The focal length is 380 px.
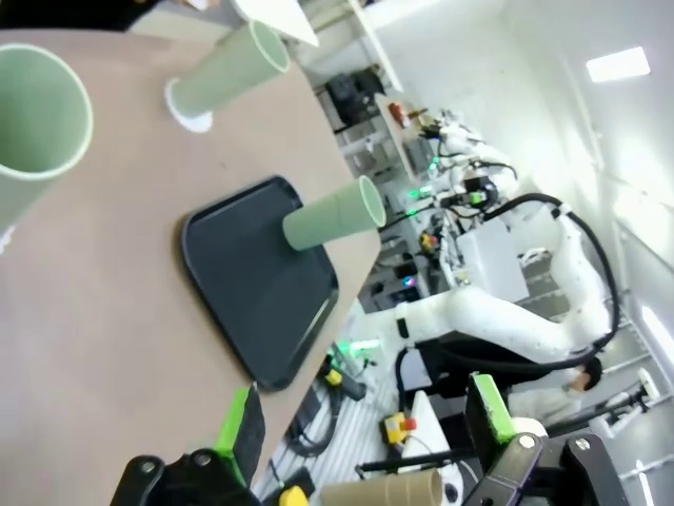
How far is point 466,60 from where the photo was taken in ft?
14.260

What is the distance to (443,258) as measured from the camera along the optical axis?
2458 mm

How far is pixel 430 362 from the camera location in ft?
8.104

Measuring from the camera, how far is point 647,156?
233.4 centimetres

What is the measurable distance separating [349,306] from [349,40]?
353.4 cm

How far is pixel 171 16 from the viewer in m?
1.854

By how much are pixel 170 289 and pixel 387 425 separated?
87.0 cm

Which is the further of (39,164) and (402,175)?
(402,175)

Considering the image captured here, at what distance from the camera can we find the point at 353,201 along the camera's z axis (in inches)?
23.02

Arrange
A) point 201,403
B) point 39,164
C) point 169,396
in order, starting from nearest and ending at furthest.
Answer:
point 39,164 < point 169,396 < point 201,403

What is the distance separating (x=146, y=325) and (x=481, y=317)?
755 mm

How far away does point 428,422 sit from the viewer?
1.200 metres

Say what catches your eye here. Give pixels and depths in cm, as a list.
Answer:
- tray cup [337,216]: 60.2 cm

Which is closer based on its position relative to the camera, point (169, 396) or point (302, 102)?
point (169, 396)

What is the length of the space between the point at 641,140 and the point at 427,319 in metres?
2.881

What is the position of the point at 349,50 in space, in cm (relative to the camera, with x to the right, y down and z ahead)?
(13.5, -216.6, 359.0)

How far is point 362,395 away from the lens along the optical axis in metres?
0.938

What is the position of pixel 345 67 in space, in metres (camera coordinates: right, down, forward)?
(0.109, -2.123, 3.923)
